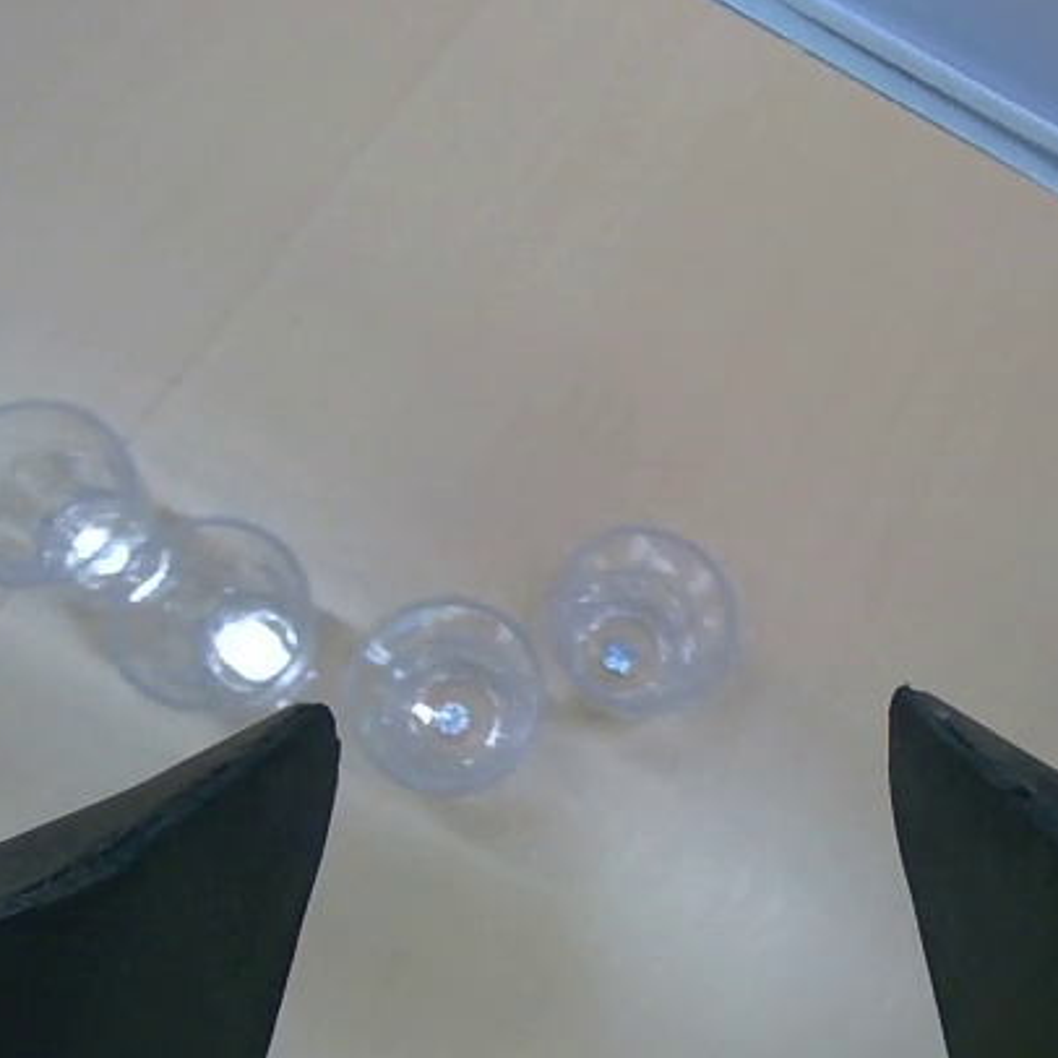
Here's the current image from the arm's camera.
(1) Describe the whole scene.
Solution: Several clear, round, see-through objects that look like small cups or suction cups sit on a pale beige surface, some of them catching bright reflections. Two dark gripper fingers reach in from the bottom left and bottom right. Part of a bluish-grey object with a straight edge shows in the top right corner.
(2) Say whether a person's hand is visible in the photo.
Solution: No, there is no person's hand in view.
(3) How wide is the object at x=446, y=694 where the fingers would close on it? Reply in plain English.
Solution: Probably around 0.070m.
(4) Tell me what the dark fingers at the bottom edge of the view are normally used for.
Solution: They are normally used for gripping and picking up objects.
